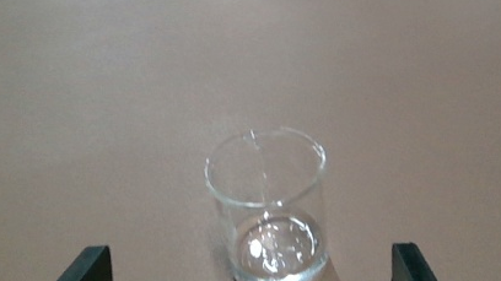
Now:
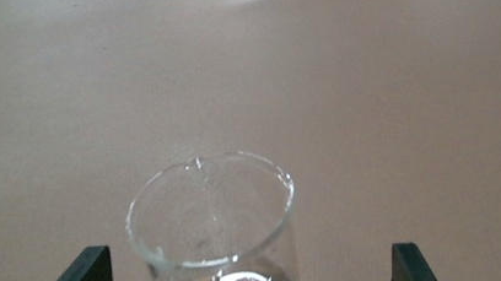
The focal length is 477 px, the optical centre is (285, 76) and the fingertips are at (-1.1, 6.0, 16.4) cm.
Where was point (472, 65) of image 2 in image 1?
[484, 59]
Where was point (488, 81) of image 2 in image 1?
[497, 75]
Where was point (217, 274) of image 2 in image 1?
[263, 219]
